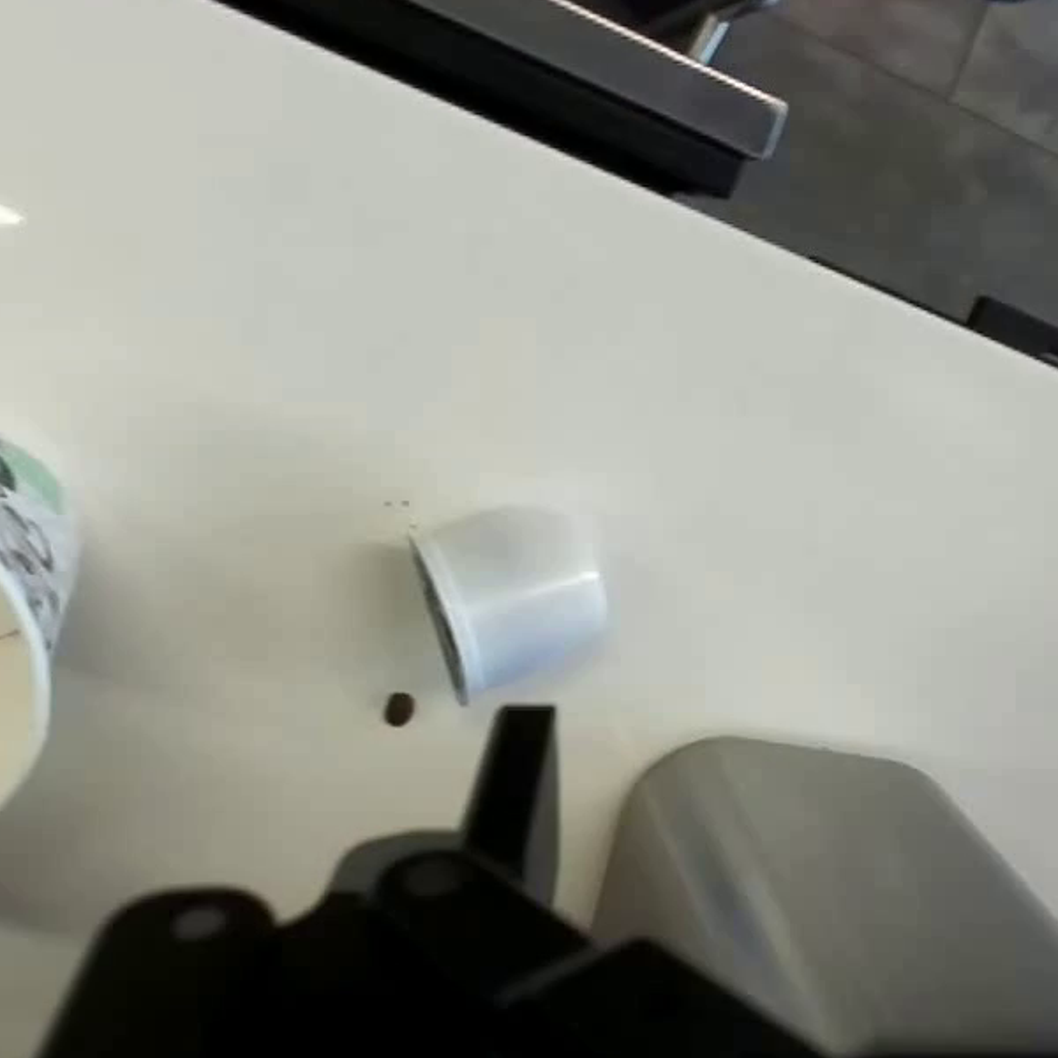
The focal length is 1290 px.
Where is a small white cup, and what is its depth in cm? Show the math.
Position in the image: (512, 572)
Opposite edges: (489, 509), (541, 667)
Span in pixels = sqrt((541 - 489)^2 + (667 - 509)^2) = 166 px
Physical span: about 4.9 cm
Depth = focal length * physical span / span in pixels = 1290 * 4.9 / 166 = 38.1 cm
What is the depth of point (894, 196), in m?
1.239
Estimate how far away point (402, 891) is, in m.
0.113
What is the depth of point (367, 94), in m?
0.341
